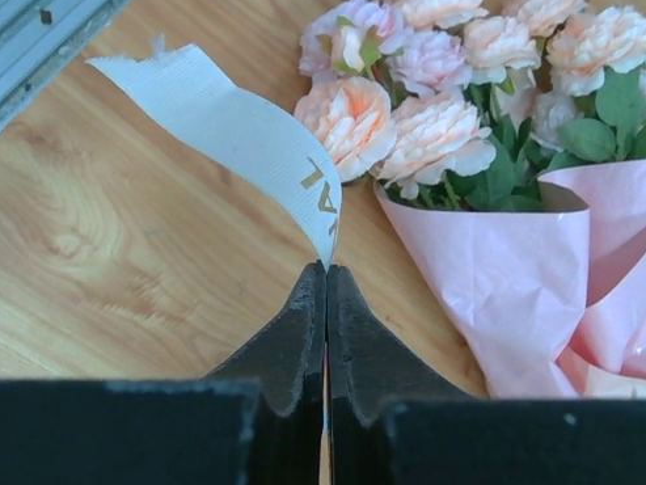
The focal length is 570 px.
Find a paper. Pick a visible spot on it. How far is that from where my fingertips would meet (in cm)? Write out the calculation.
Where the fingertips would meet: at (327, 275), depth ~ 14.9 cm
Paper: at (219, 118), depth ~ 14.9 cm
Forward = object depth - fingertip depth = 14.9 - 14.9 = 0.0 cm
Right of the fingertips ~ -2.8 cm
Down from the fingertips ~ -4.1 cm
Distance = sqrt(forward**2 + right**2 + down**2) = sqrt(0.0**2 + (-2.8)**2 + (-4.1)**2) = 5.0 cm
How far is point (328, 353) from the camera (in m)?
0.091
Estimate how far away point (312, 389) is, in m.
0.076
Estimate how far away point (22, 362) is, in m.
0.308
